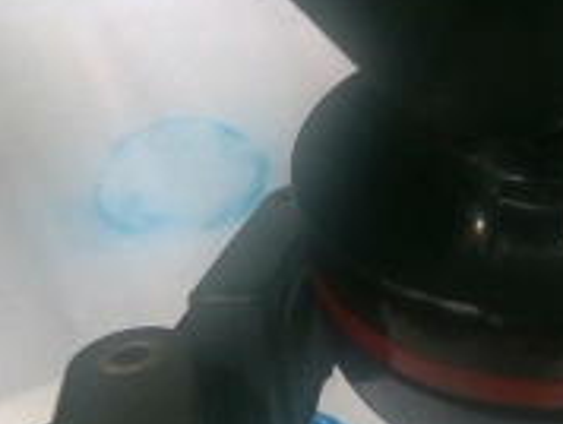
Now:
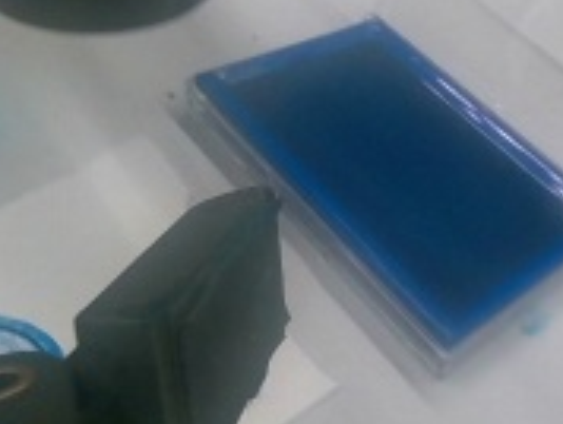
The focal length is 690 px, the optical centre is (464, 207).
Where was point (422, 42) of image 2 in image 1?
out of view
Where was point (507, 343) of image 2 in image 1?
out of view
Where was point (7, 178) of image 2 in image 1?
hidden
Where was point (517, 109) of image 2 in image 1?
out of view
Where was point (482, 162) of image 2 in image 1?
out of view
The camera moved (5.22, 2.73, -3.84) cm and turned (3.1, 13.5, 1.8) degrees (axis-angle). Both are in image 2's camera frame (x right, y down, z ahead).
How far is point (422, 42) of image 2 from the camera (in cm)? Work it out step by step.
Same point in image 1: out of view, so can't triangulate
Depth ≈ 31.3 cm
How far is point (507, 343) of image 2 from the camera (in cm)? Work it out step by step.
Same point in image 1: out of view, so can't triangulate
Depth ≈ 21.4 cm
